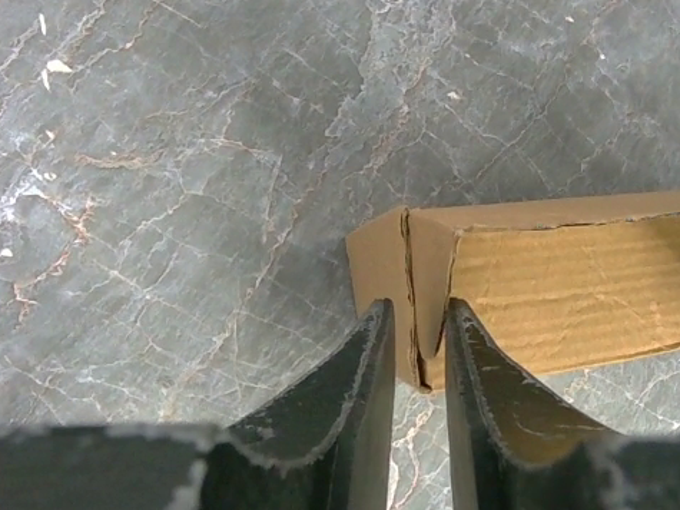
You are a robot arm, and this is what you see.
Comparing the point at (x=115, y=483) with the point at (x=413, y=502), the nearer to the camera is the point at (x=115, y=483).
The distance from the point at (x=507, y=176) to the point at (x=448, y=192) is 1 inch.
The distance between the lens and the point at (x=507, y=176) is 11 inches.
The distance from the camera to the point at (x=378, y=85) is 10 inches.
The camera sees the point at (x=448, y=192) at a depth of 10 inches.
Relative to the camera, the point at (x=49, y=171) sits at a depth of 10 inches.
